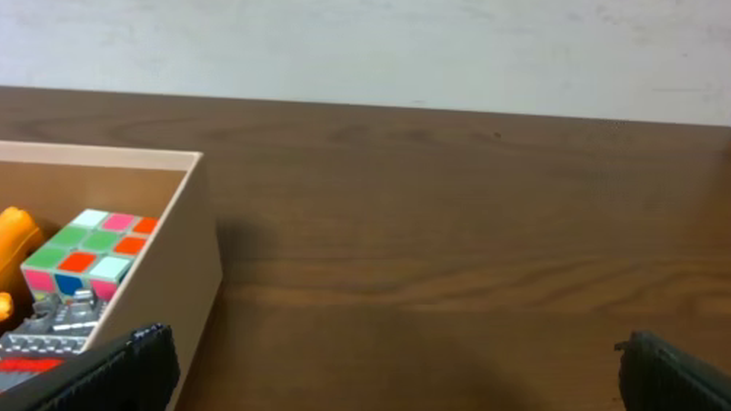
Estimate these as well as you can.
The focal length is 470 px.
Along the viewing direction, how far away is the spot at (222, 57)?
A: 22.7 inches B: 31.8 inches C: 44.6 inches D: 16.1 inches
A

What's the depth to the spot at (672, 6)?
A: 20.7 inches B: 44.1 inches C: 9.7 inches
A

What's the distance to the spot at (656, 312) from the camera position?
A: 12.8 inches B: 8.7 inches
A

Estimate how far the spot at (398, 162) lies from the spot at (495, 188) in the physical scene.
A: 0.9 inches B: 1.9 inches C: 4.0 inches D: 8.5 inches
C

